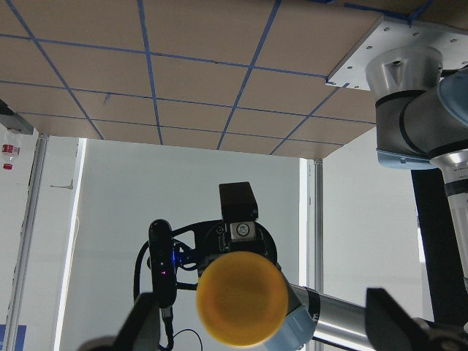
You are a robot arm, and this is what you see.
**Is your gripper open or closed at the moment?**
It looks open

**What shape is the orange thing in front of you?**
Round, like a ball or disc

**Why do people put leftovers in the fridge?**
The cold slows the growth of germs, so the food stays safe to eat for longer.

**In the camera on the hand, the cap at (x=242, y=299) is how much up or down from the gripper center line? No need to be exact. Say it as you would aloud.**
down: one millimetre

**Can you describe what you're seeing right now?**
A round orange object is in front of my camera, with robot arm parts and a small camera-like device behind it, pale wall panels, and a surface of brown square tiles above.

